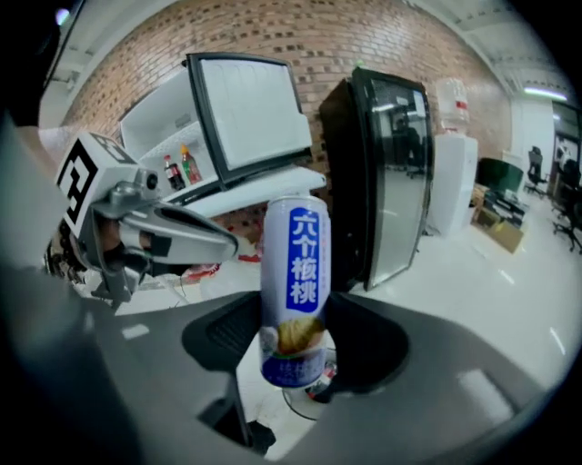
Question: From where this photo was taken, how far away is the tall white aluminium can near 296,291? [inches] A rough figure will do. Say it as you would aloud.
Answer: Three inches

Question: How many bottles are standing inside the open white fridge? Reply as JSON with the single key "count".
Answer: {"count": 2}

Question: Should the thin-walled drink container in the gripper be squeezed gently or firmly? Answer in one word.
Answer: Gently

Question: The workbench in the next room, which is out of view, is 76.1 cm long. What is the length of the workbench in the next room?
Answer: The workbench in the next room is 76.1 cm long.

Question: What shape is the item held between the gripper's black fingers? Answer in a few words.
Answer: A tall, slim cylinder

